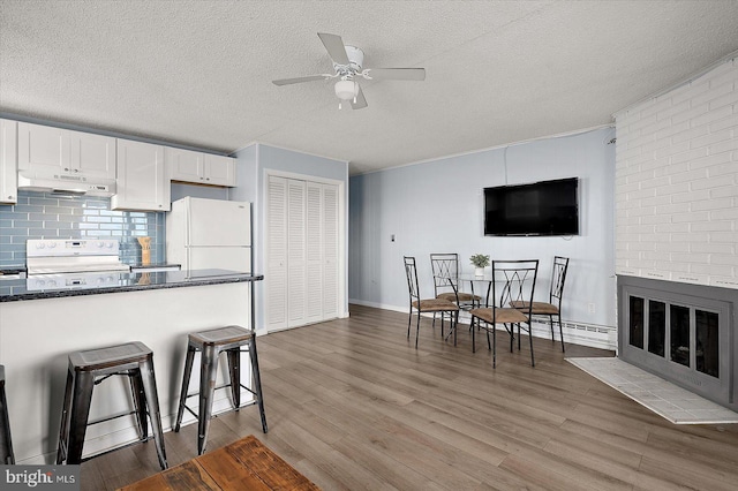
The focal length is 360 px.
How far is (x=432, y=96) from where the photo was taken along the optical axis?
127 inches

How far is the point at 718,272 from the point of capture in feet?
8.57

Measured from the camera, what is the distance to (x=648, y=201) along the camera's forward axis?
320 centimetres

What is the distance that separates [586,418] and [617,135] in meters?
2.75

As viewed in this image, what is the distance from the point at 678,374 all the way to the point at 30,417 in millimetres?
4351

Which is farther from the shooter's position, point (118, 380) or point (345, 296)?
point (345, 296)

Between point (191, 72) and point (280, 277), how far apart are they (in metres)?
2.86

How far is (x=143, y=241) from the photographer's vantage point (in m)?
4.43

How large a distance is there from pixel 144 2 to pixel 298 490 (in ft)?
8.10

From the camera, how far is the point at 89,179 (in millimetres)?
3846

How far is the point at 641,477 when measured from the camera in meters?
1.82

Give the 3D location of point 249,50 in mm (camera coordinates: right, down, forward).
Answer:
(-806, -1319, 2439)

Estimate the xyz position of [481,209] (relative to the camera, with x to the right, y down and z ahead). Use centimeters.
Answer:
(159, -51, 512)

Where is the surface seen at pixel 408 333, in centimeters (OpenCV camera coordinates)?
(50, 111, 453)

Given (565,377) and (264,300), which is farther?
(264,300)

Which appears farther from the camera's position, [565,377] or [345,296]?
[345,296]

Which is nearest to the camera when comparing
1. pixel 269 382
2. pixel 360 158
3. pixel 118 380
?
pixel 118 380

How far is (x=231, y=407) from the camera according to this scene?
2600 millimetres

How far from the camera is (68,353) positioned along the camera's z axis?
1.93 meters

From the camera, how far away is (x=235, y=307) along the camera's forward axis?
2.65 metres

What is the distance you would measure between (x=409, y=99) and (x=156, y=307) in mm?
2646

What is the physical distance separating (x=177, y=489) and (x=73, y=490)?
600mm

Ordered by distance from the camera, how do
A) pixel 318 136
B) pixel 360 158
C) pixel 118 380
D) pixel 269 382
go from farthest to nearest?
pixel 360 158
pixel 318 136
pixel 269 382
pixel 118 380
